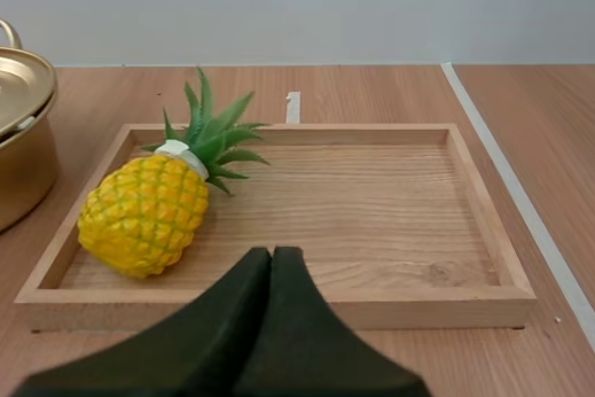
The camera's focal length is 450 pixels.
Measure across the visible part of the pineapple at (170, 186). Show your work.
Physical span ≈ 12.8 cm
Edge pixels: (104, 262), (252, 93)
Apparent span = sqrt((252 - 104)^2 + (262 - 93)^2) = 225 px
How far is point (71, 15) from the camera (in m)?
0.443
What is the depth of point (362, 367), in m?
0.057
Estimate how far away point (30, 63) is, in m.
0.318
